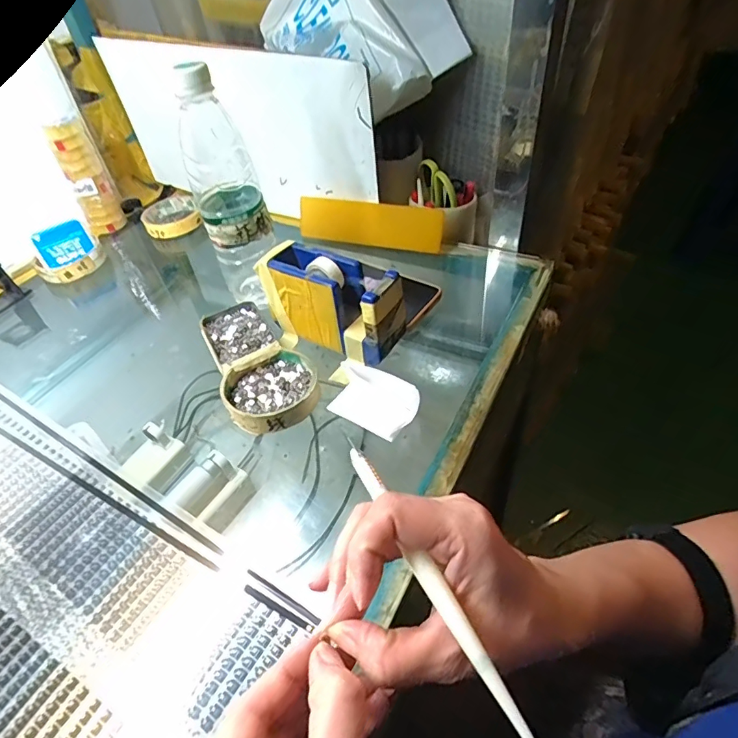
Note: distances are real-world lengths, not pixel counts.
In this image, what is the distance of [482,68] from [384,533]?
52.9cm

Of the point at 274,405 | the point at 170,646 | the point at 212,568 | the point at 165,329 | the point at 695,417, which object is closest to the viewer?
the point at 170,646

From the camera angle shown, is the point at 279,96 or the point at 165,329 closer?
the point at 279,96

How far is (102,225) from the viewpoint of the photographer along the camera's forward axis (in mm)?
694

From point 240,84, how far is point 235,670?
596mm

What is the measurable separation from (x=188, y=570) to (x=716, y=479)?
5.555ft

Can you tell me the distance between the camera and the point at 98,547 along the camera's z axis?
1.093ft

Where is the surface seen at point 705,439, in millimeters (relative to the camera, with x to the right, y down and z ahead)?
(1104, 231, 1565)

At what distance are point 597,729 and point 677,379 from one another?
1.388 m

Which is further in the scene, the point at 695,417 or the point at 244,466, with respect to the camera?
the point at 695,417

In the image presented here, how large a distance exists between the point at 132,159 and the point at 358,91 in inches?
17.73

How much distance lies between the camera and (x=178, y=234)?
670mm

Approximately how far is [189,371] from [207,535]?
432mm

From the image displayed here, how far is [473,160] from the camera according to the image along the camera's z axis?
23.67 inches

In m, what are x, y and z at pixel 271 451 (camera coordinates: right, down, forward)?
(-0.124, 0.104, 0.607)

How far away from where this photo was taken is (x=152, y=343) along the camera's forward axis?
0.790 metres

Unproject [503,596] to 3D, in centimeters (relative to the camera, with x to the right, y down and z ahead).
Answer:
(5.8, 9.8, 20.6)

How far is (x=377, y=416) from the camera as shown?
39.1cm

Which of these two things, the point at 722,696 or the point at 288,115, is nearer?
the point at 722,696

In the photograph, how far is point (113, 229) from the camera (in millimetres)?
704

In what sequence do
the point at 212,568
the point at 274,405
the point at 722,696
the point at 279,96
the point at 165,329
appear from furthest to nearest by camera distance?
the point at 165,329 → the point at 279,96 → the point at 274,405 → the point at 212,568 → the point at 722,696

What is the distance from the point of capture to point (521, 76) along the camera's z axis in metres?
0.439

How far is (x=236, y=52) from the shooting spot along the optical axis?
1.785 ft
